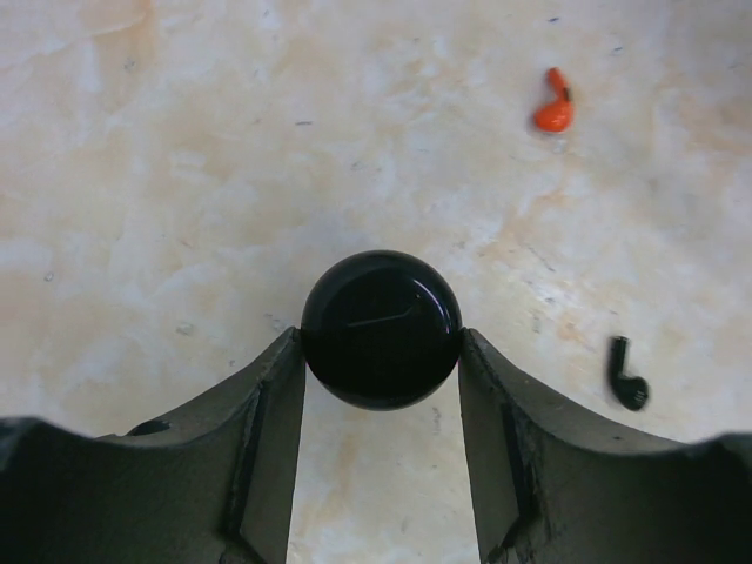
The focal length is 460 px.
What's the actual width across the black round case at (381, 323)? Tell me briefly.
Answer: roughly 4.7 cm
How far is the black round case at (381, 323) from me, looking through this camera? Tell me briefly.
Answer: Estimated at 13.2 cm.
